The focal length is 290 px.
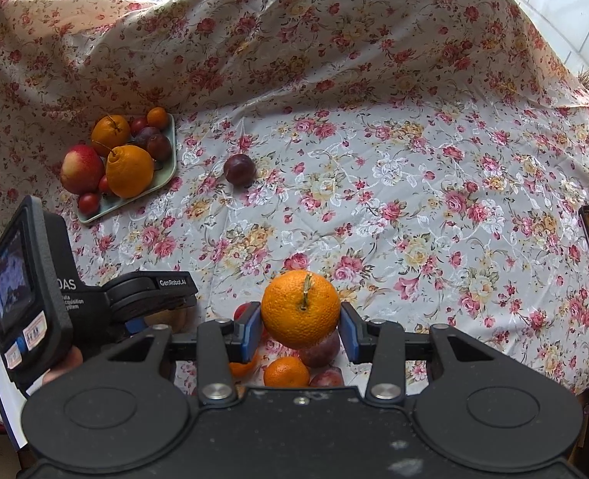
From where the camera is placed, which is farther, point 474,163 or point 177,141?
point 177,141

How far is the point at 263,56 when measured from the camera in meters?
0.316

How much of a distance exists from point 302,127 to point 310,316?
11.59 inches

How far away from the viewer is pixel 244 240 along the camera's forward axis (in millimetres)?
307

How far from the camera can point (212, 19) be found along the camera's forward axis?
280mm

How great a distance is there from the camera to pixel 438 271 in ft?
0.879

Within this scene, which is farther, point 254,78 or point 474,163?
point 254,78

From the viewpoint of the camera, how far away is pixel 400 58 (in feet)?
1.024

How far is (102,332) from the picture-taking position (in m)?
0.145

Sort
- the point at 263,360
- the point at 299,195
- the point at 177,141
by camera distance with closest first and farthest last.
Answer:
the point at 263,360 → the point at 299,195 → the point at 177,141

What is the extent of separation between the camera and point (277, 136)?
0.355 metres

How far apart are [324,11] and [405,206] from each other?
0.260m

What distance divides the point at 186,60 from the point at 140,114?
12.3 centimetres

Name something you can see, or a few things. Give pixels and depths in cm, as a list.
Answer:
- orange (300, 310): 11.8 cm
- dark plum (321, 352): 23.3 cm

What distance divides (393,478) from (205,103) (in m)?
0.443

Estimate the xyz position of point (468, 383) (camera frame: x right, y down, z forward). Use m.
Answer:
(0.040, 0.034, 0.052)

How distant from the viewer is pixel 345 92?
36.2 cm

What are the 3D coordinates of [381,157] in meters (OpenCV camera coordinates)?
(0.104, -0.098, 0.326)
